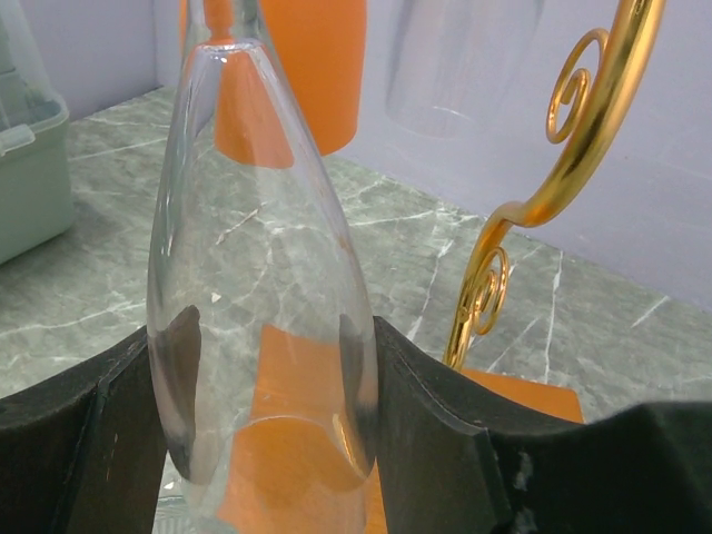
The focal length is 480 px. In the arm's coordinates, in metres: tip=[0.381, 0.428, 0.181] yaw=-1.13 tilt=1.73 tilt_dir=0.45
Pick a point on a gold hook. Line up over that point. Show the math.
Gold hook: at (600, 97)
Going straight down, the gripper lands at: (273, 325)
Offset right in the picture ≈ 0.081 m
Offset up in the picture ≈ 0.020 m
Picture right, in the arm's axes = (cos(yaw), sin(yaw)) = (cos(-1.13), sin(-1.13)) = (0.427, -0.904)
Picture up, in the arm's axes = (-sin(yaw), cos(yaw)) = (0.904, 0.427)
Move = offset right × picture right + offset up × picture up = 0.081 × (0.427, -0.904) + 0.020 × (0.904, 0.427) = (0.053, -0.065) m
Goal = tip + move = (0.381, 0.428) + (0.053, -0.065) = (0.434, 0.363) m
Distance to move = √(0.053² + (-0.065)²) = 0.084 m
Lined up before moving (within 0.02 m)? 0.084 ≥ 0.02, so no
